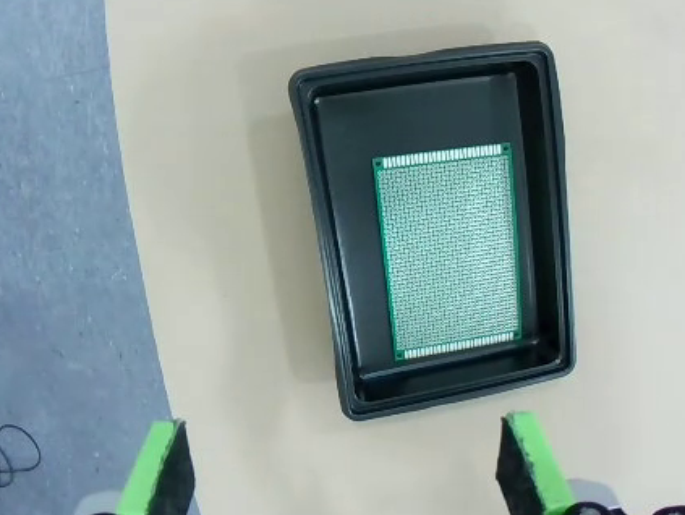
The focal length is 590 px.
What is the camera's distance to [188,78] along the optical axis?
293 mm

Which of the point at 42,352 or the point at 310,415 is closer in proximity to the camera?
the point at 310,415

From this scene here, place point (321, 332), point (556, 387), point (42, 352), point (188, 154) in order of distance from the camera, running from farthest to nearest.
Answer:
point (42, 352) > point (556, 387) > point (321, 332) > point (188, 154)

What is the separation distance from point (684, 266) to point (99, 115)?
1091mm

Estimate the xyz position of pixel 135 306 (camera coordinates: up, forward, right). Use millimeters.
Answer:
(-108, 1209, -449)

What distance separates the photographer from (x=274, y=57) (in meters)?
0.29

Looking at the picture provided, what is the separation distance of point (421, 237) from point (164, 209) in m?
0.14

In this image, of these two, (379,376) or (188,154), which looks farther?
(379,376)

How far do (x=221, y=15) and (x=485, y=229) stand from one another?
7.40 inches

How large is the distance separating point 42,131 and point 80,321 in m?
0.42

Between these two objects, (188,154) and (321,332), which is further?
(321,332)

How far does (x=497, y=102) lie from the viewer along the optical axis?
308mm

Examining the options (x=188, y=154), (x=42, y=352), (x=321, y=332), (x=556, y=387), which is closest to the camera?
(x=188, y=154)

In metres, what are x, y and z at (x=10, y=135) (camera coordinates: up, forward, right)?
(0.259, 1.091, -0.711)

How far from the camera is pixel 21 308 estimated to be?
1.19 metres

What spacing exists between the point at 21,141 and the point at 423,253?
108.9 cm

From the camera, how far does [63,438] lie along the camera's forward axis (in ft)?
4.18

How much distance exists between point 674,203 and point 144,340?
1.13 meters

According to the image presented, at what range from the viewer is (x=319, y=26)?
0.29 metres

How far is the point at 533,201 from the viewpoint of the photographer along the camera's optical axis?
0.32m

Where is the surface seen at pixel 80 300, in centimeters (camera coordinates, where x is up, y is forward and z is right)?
(-9.6, 119.5, -57.7)

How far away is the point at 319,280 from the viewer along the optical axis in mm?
326

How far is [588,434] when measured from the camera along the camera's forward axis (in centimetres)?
37.0
